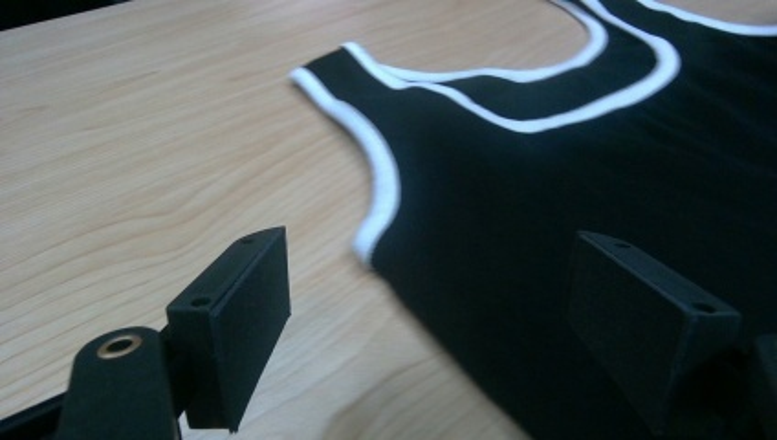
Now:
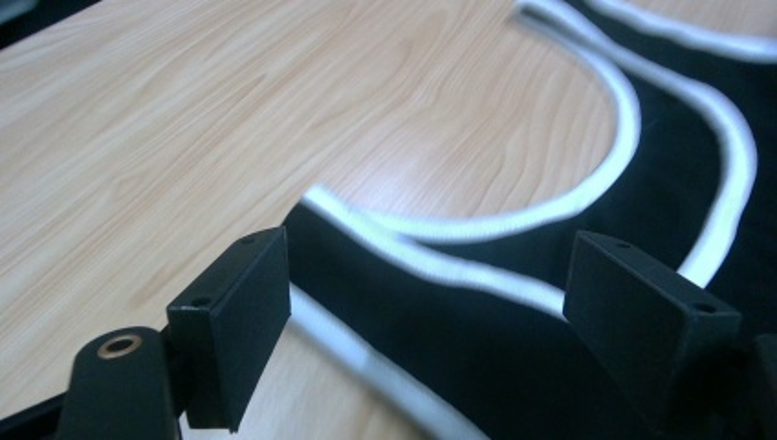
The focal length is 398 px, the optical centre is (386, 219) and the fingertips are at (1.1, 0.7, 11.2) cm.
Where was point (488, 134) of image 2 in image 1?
[482, 47]
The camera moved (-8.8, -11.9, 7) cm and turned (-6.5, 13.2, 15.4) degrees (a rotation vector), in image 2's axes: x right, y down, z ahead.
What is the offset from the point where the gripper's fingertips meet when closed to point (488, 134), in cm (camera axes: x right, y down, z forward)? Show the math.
In image 1: (482, 47)
Lens distortion: small
Without the rotation = (482, 47) rotated by (6.5, -13.2, -15.4) degrees = (335, -14)
Disparity in x = 335 - 488 = -153 px
Pixels from centre = 335 - 386 = -51 px
Depth = (focal length × move right - pixels from centre × move ahead) / disparity = (398 × (-8.8) - (-51) × 7) / (-153) = (-3502.4 - (-357)) / (-153) = -3145.4 / (-153) = 20.6 cm
Right of the camera = (x - centre x) × depth / focal length = (488 - 386) × 20.6 / 398 = 5.3 cm
Down from the camera = (y - centre y) × depth / focal length = (134 - 219) × 20.6 / 398 = -4.4 cm
From the fingertips = (right, down, depth) - fingertips = (5.3, -4.4, 20.6) - (1.1, 0.7, 11.2) = (4.2, -5.1, 9.4) cm
Between the fingers? no
